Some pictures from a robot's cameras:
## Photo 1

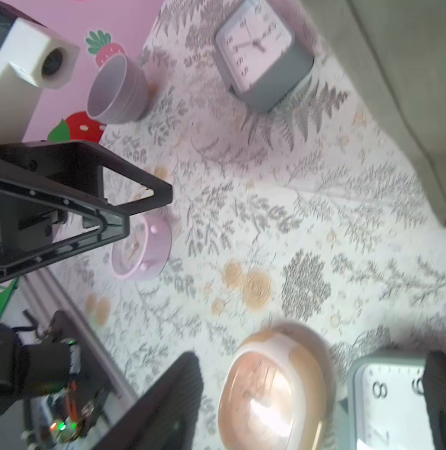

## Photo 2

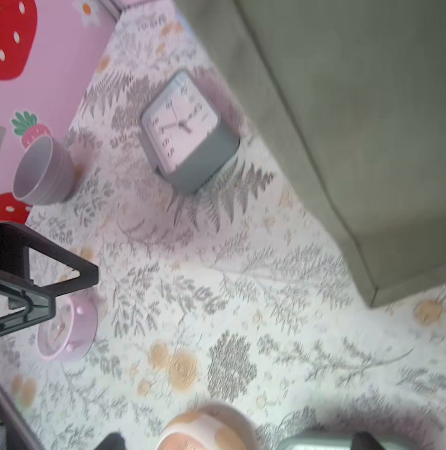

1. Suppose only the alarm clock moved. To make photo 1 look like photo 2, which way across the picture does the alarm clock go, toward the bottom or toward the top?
Toward the bottom.
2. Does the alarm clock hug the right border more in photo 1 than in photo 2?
Yes.
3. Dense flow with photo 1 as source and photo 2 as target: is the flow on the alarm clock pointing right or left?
Left.
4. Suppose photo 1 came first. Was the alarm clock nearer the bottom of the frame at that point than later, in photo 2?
No.
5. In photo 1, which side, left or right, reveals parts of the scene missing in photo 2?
Left.
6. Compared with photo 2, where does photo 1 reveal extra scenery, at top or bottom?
Bottom.
